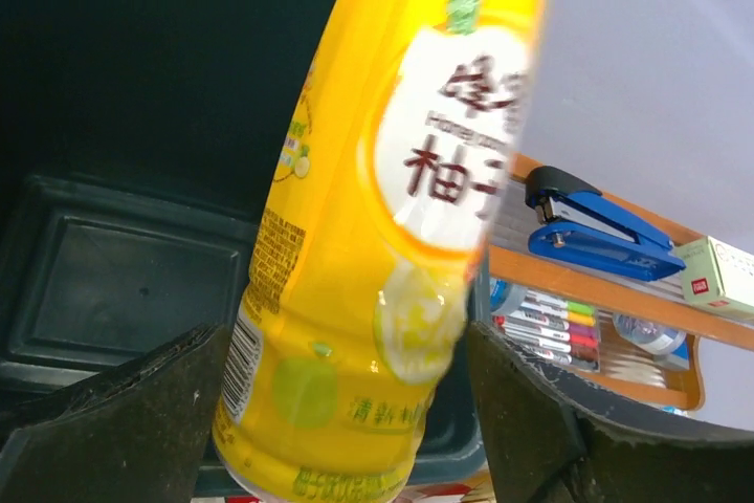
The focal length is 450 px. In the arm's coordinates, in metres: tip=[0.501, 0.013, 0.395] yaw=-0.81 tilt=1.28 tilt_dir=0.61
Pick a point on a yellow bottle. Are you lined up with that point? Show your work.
Yellow bottle: pixel (391, 175)
Spot straight below the gripper: (346, 329)
Error right in the image ≈ -0.009 m (measured parallel to the ground, though from here the point appears right of the landing spot)
Error up in the image ≈ 0.029 m
Image right, in the arm's axes = (cos(yaw), sin(yaw)) = (cos(-0.81), sin(-0.81)) = (0.689, -0.724)
Image up, in the arm's axes = (-sin(yaw), cos(yaw)) = (0.724, 0.689)
Move = error right * image right + error up * image up = -0.009 * (0.689, -0.724) + 0.029 * (0.724, 0.689) = (0.015, 0.026) m
New position = tip + move = (0.501, 0.013) + (0.015, 0.026) = (0.516, 0.039) m
Length of the move = sqrt(0.015^2 + 0.026^2) = 0.030 m
Lined up (within 0.02 m)? 0.030 >= 0.02, so no
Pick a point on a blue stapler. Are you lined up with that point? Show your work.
Blue stapler: pixel (595, 236)
Spot straight below the gripper: (346, 329)
Error right in the image ≈ 0.215 m
Error up in the image ≈ 0.101 m
Image right, in the arm's axes = (cos(yaw), sin(yaw)) = (cos(-0.81), sin(-0.81)) = (0.689, -0.724)
Image up, in the arm's axes = (-sin(yaw), cos(yaw)) = (0.724, 0.689)
Move = error right * image right + error up * image up = 0.215 * (0.689, -0.724) + 0.101 * (0.724, 0.689) = (0.221, -0.086) m
New position = tip + move = (0.501, 0.013) + (0.221, -0.086) = (0.722, -0.073) m
Length of the move = sqrt(0.221^2 + (-0.086)^2) = 0.237 m
Lined up (within 0.02 m)? 0.237 >= 0.02, so no
